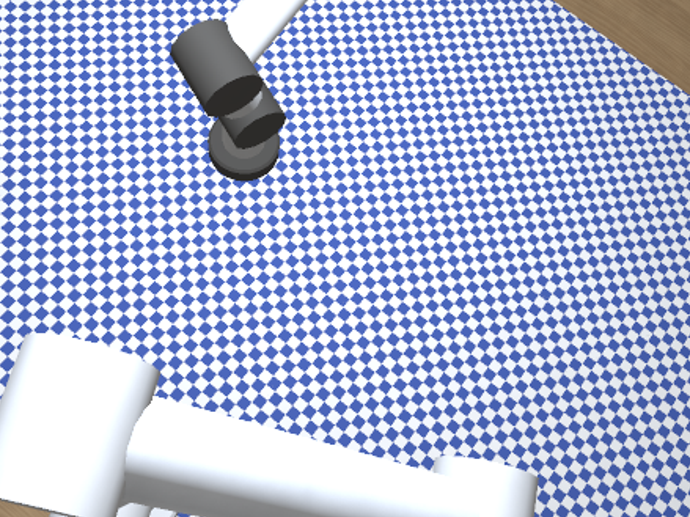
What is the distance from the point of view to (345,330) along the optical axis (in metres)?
1.24

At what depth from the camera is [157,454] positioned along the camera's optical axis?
0.62 meters

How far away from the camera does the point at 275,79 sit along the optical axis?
1.36 m

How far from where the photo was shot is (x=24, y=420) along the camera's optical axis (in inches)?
22.94

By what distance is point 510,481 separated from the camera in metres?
0.79

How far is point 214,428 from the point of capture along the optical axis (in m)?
0.66

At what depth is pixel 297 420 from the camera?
119.1cm

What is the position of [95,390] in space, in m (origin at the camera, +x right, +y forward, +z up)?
(-0.165, 0.593, -0.087)

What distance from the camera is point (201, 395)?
1.19 metres

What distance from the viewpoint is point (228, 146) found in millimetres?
1252
